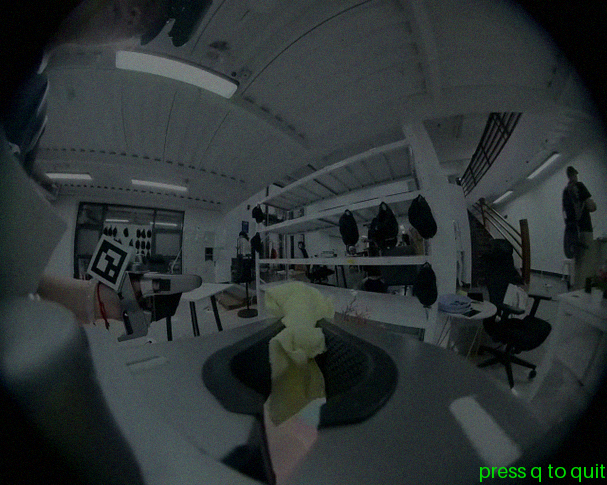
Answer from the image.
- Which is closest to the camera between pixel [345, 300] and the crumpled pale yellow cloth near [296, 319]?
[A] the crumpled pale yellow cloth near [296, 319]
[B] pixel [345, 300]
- [A] the crumpled pale yellow cloth near [296, 319]
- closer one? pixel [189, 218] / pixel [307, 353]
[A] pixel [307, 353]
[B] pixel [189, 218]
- [A] pixel [307, 353]
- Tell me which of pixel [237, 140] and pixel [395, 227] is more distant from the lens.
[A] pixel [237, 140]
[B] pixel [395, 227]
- [A] pixel [237, 140]
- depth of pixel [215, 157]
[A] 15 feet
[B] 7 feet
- [B] 7 feet
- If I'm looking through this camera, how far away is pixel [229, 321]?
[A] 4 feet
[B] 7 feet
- [B] 7 feet
